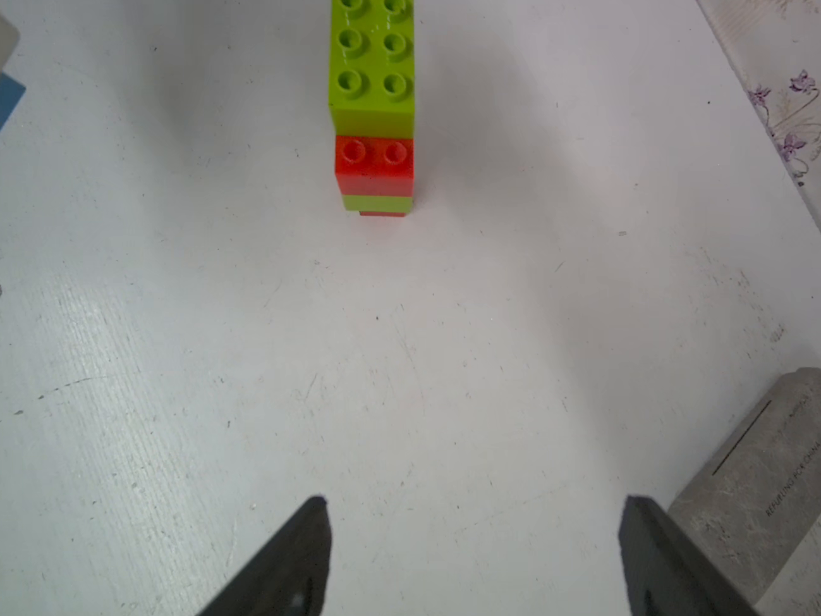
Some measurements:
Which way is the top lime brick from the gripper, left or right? left
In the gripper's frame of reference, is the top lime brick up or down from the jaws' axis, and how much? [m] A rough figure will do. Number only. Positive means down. -0.08
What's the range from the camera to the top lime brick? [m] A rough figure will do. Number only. 0.18
